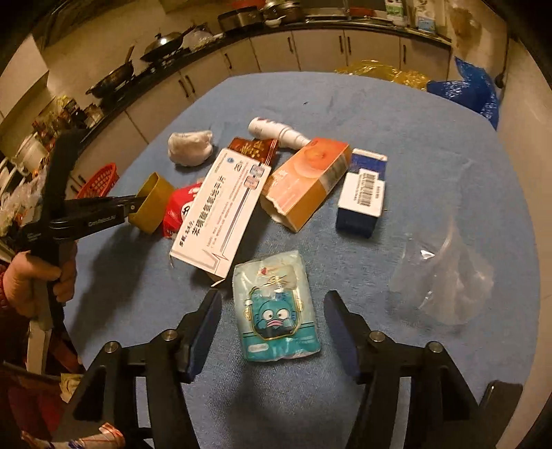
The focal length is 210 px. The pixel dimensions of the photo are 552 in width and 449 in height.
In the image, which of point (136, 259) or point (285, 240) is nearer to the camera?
point (285, 240)

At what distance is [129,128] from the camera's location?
0.75m

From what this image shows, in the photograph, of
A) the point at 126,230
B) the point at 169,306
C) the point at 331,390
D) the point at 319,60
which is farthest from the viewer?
the point at 319,60

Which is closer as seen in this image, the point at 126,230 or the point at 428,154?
the point at 428,154

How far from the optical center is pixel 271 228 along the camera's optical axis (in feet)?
0.67

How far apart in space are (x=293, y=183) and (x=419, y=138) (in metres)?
0.21

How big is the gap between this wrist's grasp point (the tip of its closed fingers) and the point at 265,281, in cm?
2.1

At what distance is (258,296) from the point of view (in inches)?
5.69

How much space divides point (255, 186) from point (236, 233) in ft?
0.17

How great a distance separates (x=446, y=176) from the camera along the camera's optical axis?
7.28 inches

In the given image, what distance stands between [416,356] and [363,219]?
0.383 feet

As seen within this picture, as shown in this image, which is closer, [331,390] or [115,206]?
[331,390]

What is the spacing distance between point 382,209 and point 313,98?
0.846 feet

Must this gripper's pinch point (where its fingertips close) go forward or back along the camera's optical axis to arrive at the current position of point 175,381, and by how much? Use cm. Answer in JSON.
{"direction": "back", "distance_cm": 7.7}

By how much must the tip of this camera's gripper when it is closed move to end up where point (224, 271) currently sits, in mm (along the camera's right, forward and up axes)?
(-36, 21, 12)

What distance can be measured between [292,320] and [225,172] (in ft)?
0.47

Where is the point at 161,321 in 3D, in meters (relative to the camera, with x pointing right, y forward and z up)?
(-0.108, 0.176, -0.082)

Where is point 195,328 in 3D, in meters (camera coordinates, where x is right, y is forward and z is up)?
(-0.032, 0.080, -0.038)

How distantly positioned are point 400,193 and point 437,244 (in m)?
0.07

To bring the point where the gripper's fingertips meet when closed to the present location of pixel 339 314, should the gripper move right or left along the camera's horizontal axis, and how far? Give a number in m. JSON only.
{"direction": "right", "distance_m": 0.031}

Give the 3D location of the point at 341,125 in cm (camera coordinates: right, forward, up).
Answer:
(10.0, 26.0, 16.0)

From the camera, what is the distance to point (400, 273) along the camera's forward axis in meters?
0.15

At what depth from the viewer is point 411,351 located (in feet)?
0.21

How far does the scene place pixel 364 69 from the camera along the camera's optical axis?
65.8 centimetres

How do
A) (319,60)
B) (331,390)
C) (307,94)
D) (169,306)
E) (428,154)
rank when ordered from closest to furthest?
(331,390), (169,306), (428,154), (307,94), (319,60)

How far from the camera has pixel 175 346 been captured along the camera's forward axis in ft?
0.23

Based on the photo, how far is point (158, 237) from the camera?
0.23 metres
